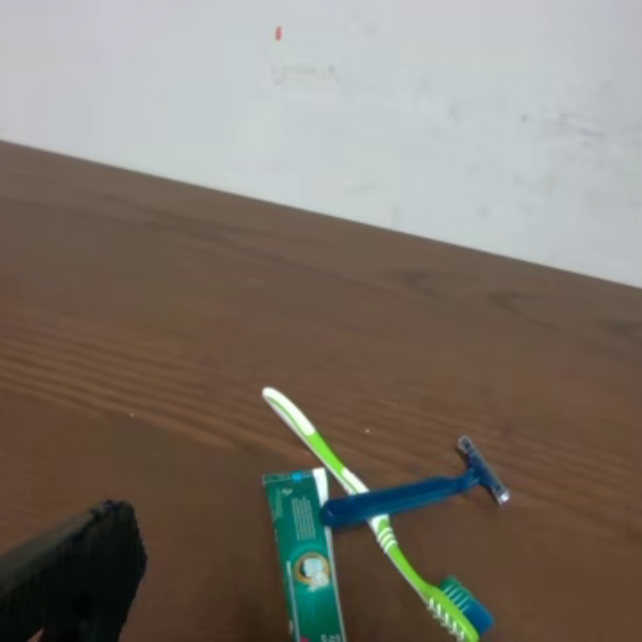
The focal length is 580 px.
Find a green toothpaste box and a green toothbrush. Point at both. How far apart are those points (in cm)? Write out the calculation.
Green toothpaste box: at (296, 489), depth ~ 29.3 cm
Green toothbrush: at (439, 598), depth ~ 25.9 cm
Offset in the image plane ~ 8.0 cm
Depth offset = 29.3 - 25.9 = 3.4 cm
Distance = sqrt(offset in the image plane**2 + depth offset**2) = sqrt(8.0**2 + 3.4**2) = 8.7 cm
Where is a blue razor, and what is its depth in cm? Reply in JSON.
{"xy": [348, 510], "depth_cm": 28.4}
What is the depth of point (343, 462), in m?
0.331
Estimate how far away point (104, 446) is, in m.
0.307
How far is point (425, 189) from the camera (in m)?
0.594
